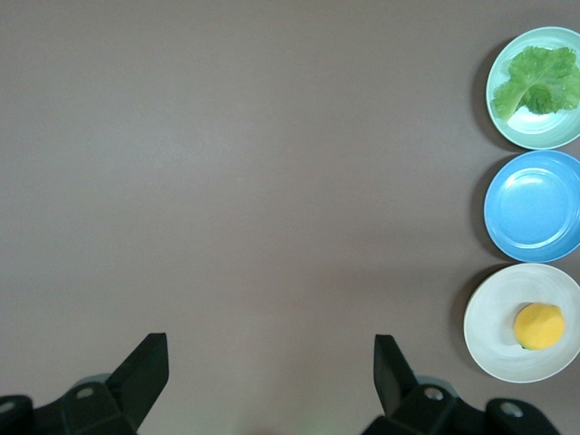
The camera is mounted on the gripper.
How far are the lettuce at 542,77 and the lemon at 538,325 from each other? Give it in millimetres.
425 mm

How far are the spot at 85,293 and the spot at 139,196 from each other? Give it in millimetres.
209 mm

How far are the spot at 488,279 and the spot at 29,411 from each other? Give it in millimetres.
684 mm

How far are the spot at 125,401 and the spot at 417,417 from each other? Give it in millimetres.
92 mm

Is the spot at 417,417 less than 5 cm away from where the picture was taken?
no

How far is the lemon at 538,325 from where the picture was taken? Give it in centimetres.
60.9 cm

